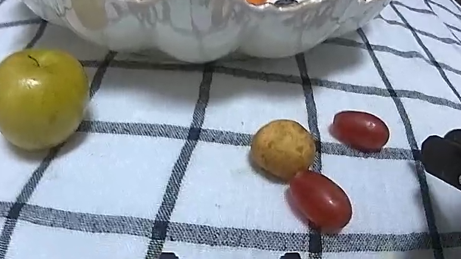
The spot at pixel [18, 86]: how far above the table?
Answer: Its height is 1.5 inches.
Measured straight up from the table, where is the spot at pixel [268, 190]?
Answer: Its height is 0.0 inches.
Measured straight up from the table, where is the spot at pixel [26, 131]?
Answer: Its height is 0.9 inches.
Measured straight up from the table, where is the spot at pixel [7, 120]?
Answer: It's 1.1 inches up.
